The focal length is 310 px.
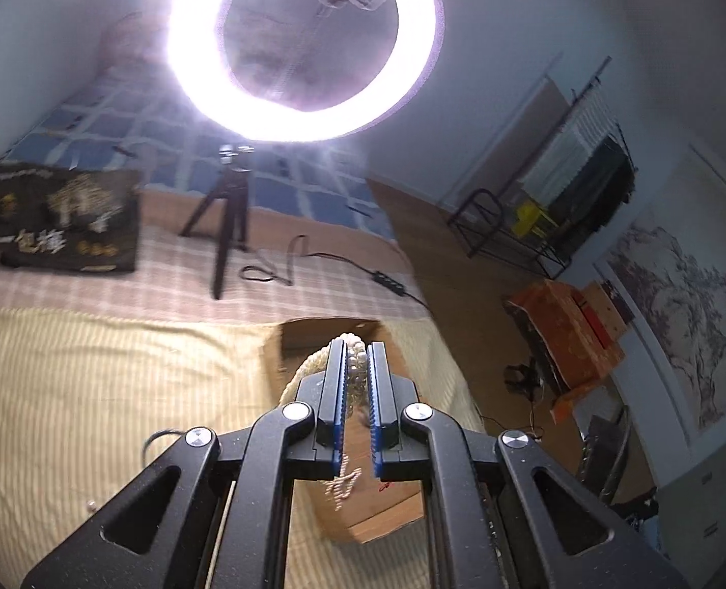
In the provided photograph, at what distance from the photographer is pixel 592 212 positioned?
6.135 feet

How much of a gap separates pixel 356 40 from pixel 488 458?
13.20 inches

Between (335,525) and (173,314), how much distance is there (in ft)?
0.995

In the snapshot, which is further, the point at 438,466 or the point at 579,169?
the point at 579,169

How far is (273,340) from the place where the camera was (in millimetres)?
340

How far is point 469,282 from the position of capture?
1.719 meters

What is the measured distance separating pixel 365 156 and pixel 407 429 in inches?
75.96

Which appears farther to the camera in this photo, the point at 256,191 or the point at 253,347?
the point at 256,191

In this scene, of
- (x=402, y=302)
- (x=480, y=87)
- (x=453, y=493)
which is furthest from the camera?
(x=480, y=87)

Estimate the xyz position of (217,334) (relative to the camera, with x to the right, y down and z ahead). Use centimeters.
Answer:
(-17.7, 5.2, 35.5)

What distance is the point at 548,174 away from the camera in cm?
170.2

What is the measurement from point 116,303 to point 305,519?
13.10 inches

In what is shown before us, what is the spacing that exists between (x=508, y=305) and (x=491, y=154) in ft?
3.654

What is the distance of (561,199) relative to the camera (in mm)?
2019

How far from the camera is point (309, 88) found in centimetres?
26.8

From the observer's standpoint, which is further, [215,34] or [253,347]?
[253,347]

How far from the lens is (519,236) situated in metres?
2.063

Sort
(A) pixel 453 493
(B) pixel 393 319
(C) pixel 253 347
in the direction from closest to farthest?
(A) pixel 453 493
(C) pixel 253 347
(B) pixel 393 319

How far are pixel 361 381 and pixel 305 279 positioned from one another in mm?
413

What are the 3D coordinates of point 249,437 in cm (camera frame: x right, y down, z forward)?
(-2.9, 3.8, 7.2)

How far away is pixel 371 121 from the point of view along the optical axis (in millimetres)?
319

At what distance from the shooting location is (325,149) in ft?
3.276

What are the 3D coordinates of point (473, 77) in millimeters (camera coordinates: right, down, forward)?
(681, -1289, 1476)
